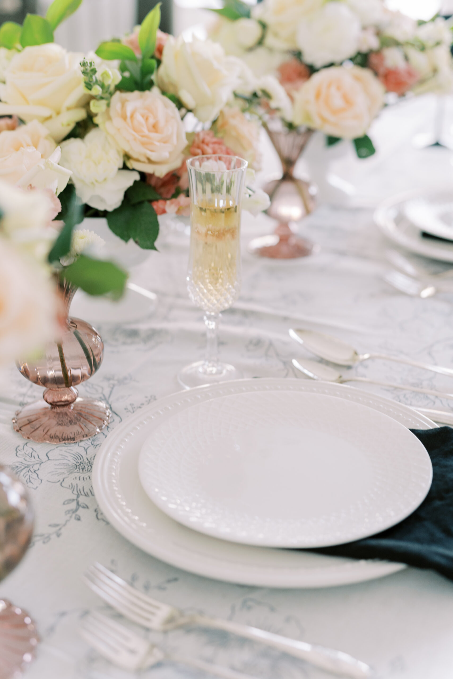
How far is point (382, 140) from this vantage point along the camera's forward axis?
9.19 feet

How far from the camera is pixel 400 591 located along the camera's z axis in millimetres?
486

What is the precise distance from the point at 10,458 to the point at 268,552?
32 cm

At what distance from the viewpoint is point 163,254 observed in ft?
4.12

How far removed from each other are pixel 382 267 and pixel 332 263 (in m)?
0.10

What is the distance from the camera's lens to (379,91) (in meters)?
1.22

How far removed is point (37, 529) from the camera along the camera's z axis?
550mm

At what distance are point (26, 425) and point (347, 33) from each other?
0.99 meters

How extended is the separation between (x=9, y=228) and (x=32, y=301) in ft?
0.19

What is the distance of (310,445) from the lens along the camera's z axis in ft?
1.98

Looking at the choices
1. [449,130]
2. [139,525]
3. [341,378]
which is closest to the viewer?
[139,525]

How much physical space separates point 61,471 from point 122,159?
0.44 m

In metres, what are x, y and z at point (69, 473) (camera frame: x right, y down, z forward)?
(-0.16, 0.14, 0.63)

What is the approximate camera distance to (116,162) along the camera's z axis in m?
0.82

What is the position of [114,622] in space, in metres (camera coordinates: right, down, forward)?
(-0.08, 0.21, 0.44)

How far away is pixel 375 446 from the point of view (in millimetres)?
594

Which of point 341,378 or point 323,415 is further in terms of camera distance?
point 341,378

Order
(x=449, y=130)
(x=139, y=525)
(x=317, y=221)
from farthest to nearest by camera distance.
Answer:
(x=449, y=130)
(x=317, y=221)
(x=139, y=525)

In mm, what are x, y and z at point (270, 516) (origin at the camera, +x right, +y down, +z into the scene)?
(37, 150, 506)

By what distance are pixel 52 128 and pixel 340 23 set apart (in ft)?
2.23

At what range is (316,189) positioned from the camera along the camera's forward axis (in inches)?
50.6

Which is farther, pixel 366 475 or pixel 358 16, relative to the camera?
pixel 358 16

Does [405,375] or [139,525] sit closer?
[139,525]
